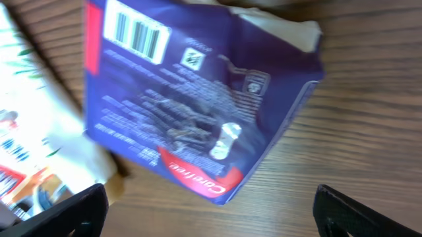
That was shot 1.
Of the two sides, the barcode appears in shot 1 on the left.
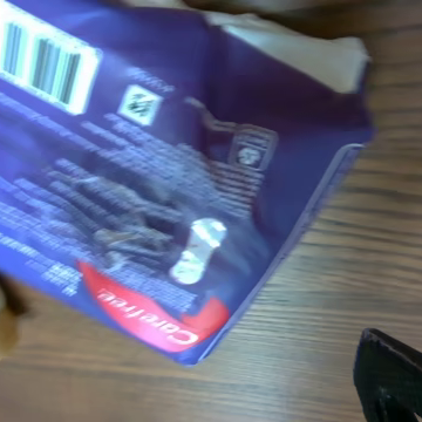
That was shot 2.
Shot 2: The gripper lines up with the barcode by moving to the left.
